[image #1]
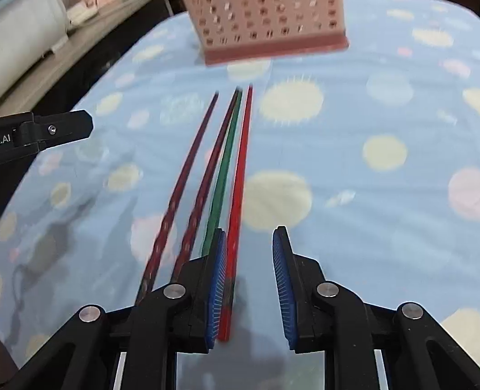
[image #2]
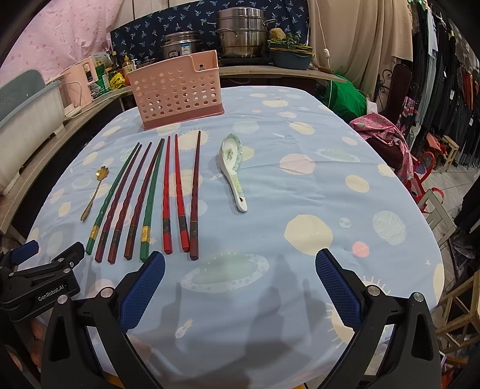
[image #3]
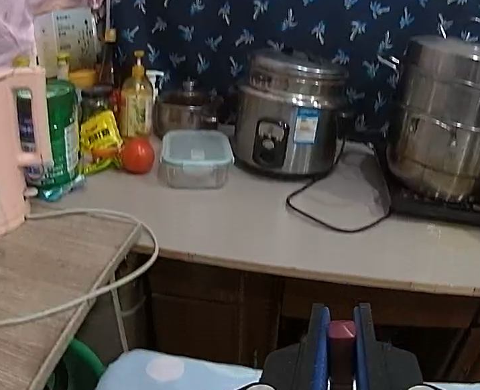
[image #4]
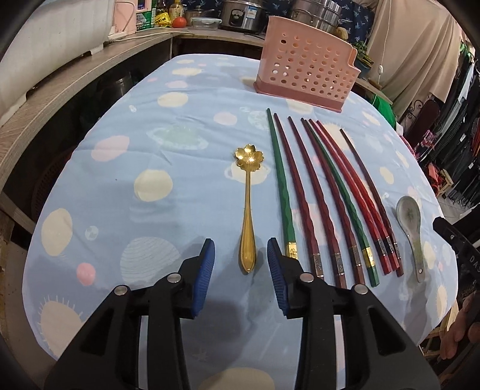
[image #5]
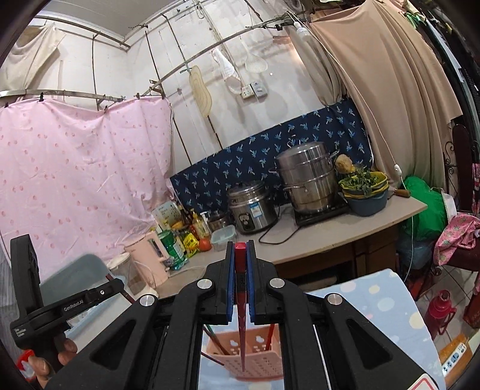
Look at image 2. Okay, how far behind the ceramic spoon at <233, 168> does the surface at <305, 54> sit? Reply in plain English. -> The gap is 43.0 cm.
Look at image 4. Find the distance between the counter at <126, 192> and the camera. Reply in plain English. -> Roughly 13.8 cm from the viewpoint.
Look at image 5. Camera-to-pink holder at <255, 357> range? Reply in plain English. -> 23.6 cm or so.
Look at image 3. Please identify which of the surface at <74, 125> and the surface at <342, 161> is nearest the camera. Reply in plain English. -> The surface at <74, 125> is nearer.
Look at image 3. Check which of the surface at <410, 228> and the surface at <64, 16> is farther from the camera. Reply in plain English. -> The surface at <64, 16> is more distant.
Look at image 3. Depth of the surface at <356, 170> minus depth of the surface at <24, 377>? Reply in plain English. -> by 64.3 cm
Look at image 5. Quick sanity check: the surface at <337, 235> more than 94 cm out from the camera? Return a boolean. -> False
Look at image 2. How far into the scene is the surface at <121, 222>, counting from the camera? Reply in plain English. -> I'd say 18.6 cm.
